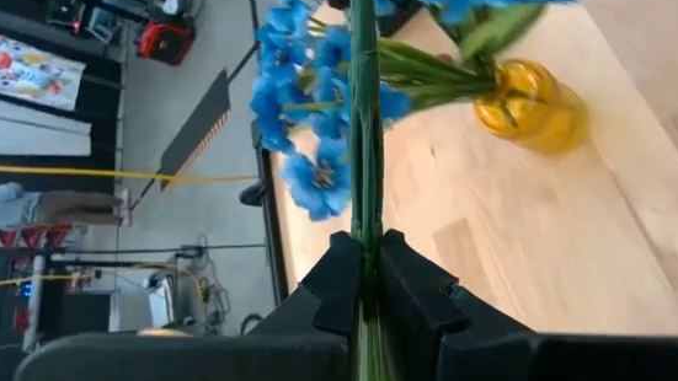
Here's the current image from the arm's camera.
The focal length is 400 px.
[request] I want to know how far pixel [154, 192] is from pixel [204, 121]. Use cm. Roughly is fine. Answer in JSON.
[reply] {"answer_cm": 128}
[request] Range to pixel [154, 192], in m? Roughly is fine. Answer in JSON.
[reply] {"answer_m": 4.17}
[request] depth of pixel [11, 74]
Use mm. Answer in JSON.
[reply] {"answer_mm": 4498}
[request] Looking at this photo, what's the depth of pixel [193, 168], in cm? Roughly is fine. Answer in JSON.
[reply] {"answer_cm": 344}
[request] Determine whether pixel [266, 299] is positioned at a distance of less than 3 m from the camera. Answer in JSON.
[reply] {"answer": true}
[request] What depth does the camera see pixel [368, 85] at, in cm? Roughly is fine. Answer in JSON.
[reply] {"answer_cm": 10}
